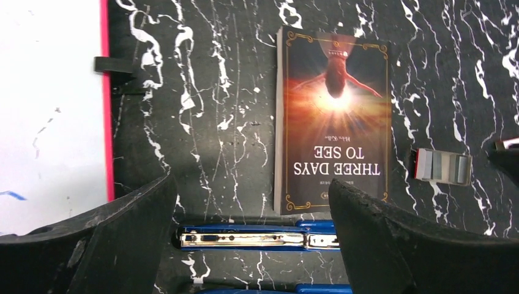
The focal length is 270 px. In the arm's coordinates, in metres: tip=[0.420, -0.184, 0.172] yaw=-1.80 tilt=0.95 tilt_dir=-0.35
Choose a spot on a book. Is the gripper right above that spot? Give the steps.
Book: at (332, 96)
Where the gripper would land: (230, 173)
Gap right in the image ≈ 0.117 m
Gap up in the image ≈ 0.090 m
Image right, in the arm's axes = (cos(yaw), sin(yaw)) = (cos(-1.80), sin(-1.80)) = (-0.227, -0.974)
Image up, in the arm's axes = (-sin(yaw), cos(yaw)) = (0.974, -0.227)
Move = gap right × image right + gap up × image up = 0.117 × (-0.227, -0.974) + 0.090 × (0.974, -0.227) = (0.061, -0.134) m
Goal = tip + move = (0.420, -0.184) + (0.061, -0.134) = (0.481, -0.318) m
Distance to move = √(0.061² + (-0.134)²) = 0.147 m
Lined up (within 0.02 m)? 0.147 ≥ 0.02, so no
